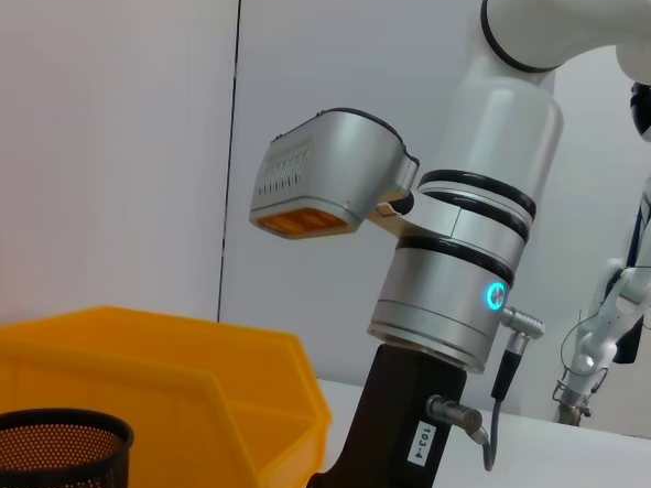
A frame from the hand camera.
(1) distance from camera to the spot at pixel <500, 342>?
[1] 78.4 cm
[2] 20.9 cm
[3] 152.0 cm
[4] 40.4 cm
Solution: [1] 78.4 cm
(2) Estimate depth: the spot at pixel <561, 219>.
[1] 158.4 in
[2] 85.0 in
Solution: [2] 85.0 in
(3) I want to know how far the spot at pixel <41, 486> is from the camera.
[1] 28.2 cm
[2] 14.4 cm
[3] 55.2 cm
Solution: [1] 28.2 cm
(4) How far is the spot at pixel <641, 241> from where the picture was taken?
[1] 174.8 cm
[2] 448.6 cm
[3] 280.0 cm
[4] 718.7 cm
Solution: [1] 174.8 cm
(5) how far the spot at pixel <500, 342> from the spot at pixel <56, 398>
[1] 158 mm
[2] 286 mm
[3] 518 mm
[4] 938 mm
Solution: [3] 518 mm
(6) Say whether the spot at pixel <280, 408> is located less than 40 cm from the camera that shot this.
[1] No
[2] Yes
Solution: [1] No
